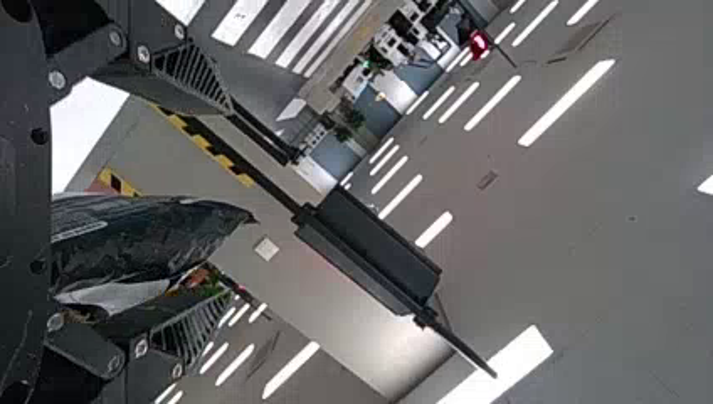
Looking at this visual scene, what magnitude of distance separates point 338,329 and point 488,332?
41.33 inches

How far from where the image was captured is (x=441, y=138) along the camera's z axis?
24.018 ft

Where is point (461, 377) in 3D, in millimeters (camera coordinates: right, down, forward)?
(690, 1179, 2397)

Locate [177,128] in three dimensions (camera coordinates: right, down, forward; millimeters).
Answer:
(-1142, -453, 2299)

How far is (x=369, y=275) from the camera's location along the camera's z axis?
1693 mm

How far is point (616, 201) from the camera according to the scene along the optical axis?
95.91 inches

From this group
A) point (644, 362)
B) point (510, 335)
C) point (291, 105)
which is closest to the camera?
point (644, 362)

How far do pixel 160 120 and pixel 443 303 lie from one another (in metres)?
2.638

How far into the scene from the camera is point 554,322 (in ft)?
7.055

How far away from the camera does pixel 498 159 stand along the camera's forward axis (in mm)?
4448

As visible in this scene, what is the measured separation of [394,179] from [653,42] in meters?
5.240

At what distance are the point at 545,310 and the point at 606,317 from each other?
1.280 ft

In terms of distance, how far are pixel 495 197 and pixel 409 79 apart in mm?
8985

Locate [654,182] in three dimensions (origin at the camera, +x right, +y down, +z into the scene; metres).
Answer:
(1.882, -0.110, 2.279)

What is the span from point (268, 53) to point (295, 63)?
1.214 metres

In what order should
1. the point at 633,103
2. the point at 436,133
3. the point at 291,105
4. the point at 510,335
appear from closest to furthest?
the point at 510,335
the point at 633,103
the point at 291,105
the point at 436,133

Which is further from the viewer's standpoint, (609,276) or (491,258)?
(491,258)

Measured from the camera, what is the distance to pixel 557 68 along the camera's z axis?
4.961m

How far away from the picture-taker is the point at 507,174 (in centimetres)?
400.3

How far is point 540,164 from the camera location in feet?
11.705

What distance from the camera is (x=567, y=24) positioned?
589.1 centimetres

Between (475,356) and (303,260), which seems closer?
(475,356)

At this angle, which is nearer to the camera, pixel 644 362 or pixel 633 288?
pixel 644 362
